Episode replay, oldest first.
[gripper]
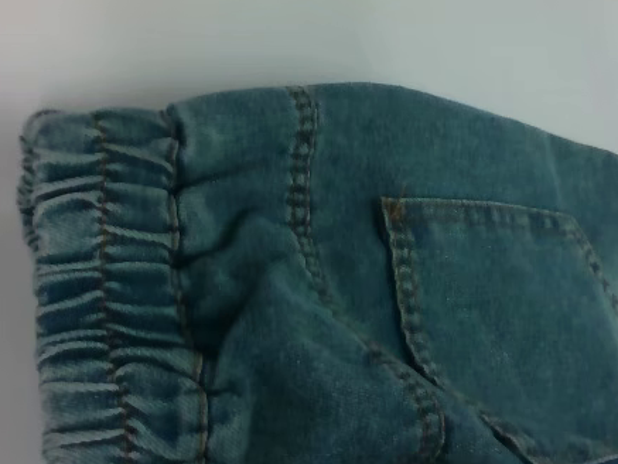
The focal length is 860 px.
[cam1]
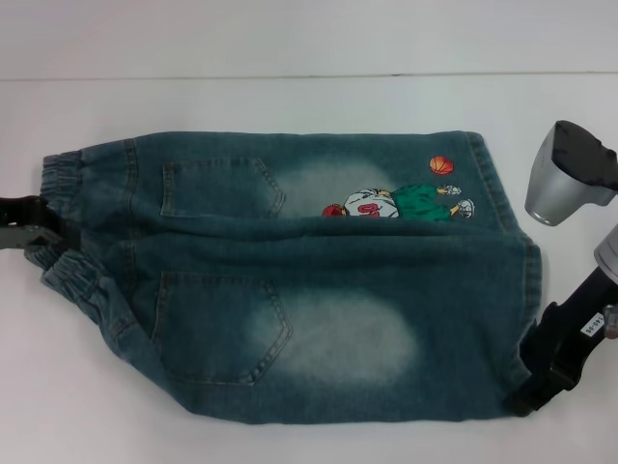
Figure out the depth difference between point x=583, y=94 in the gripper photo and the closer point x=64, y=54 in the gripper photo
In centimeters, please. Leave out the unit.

15.5

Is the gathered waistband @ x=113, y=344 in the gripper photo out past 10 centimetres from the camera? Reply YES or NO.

YES.

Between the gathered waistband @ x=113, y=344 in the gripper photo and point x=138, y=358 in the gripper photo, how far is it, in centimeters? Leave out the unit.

0.8

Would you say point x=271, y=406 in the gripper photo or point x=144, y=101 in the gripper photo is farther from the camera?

point x=144, y=101 in the gripper photo

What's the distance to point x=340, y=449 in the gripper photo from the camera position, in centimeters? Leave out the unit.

24.9

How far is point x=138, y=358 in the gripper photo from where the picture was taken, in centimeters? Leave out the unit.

23.5

